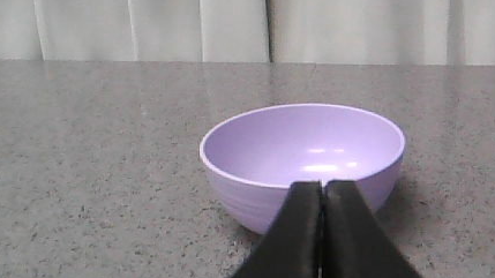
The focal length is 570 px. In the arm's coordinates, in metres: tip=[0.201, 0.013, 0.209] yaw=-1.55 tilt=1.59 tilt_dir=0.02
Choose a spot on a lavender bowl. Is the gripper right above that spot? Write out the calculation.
Lavender bowl: at (264, 149)
Where the gripper would land: below the picture
Error right in the picture: about -0.039 m
Error up in the picture: about 0.273 m
Picture right, in the arm's axes = (cos(yaw), sin(yaw)) = (cos(-1.55), sin(-1.55)) = (0.021, -1.000)
Picture up, in the arm's axes = (-sin(yaw), cos(yaw)) = (1.000, 0.021)
Move = error right * picture right + error up * picture up = -0.039 * (0.021, -1.000) + 0.273 * (1.000, 0.021) = (0.272, 0.045) m
New position = tip + move = (0.201, 0.013) + (0.272, 0.045) = (0.473, 0.058) m
Length of the move = sqrt(0.272^2 + 0.045^2) = 0.276 m
Lined up (within 0.02 m)? 0.276 >= 0.02, so no
